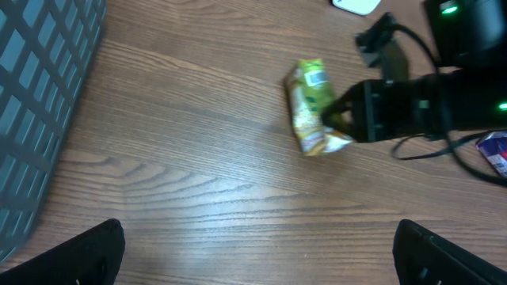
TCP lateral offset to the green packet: right: 8.1 centimeters
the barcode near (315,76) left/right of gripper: right
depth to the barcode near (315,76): 36.8 centimeters
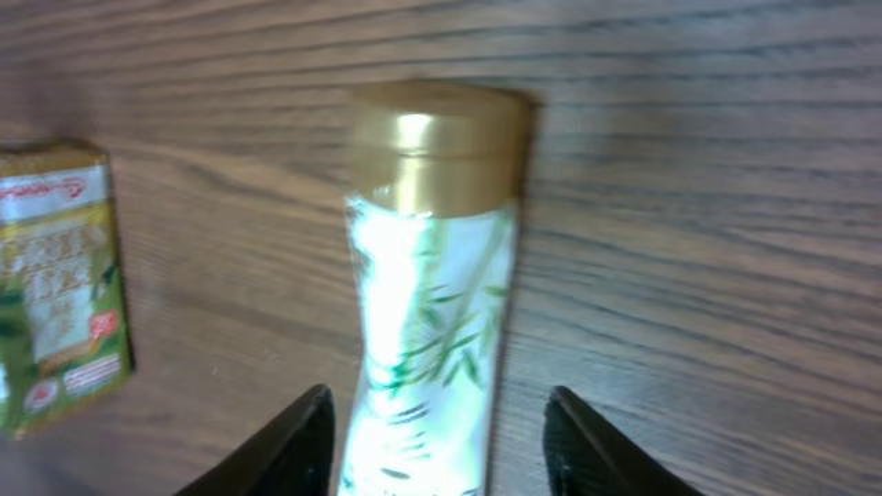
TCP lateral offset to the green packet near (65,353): left: 18.7 centimeters
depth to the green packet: 22.2 centimeters
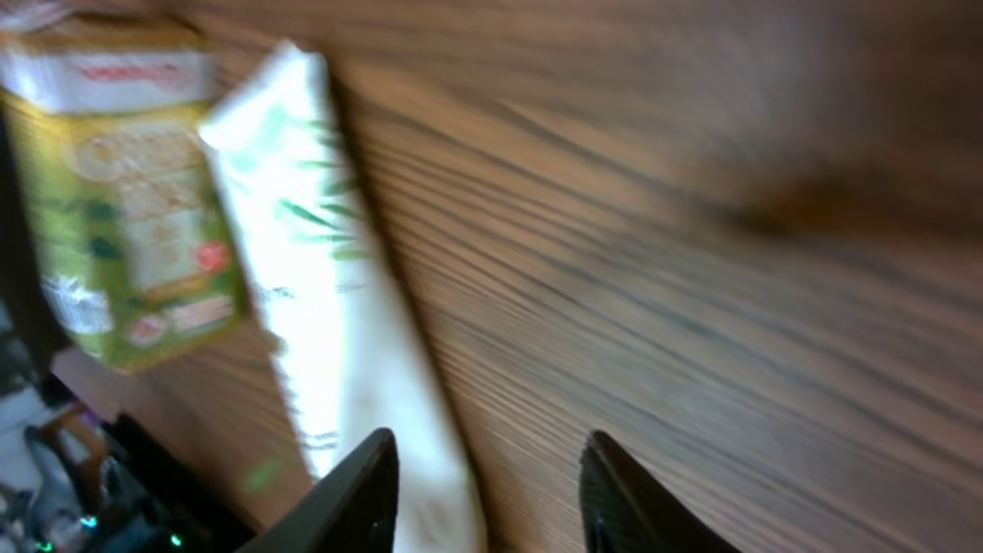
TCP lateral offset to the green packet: left: 12.3 centimeters
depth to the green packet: 16.0 centimeters
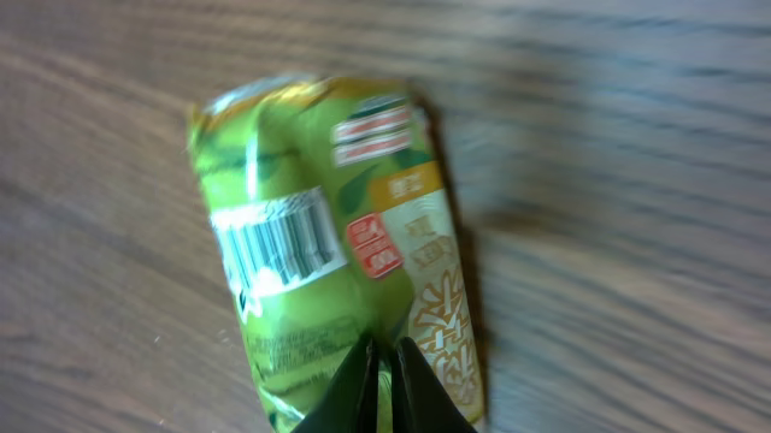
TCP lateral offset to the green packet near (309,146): left: 1.7 centimeters
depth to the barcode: 9.0 centimeters
